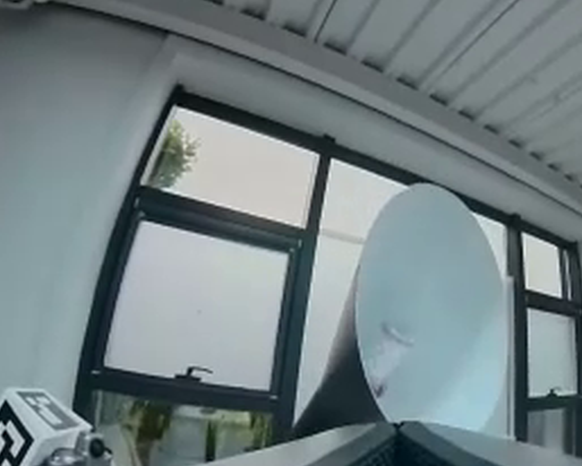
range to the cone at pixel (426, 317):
0.6 ft.
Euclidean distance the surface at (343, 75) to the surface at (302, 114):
1.1 ft.
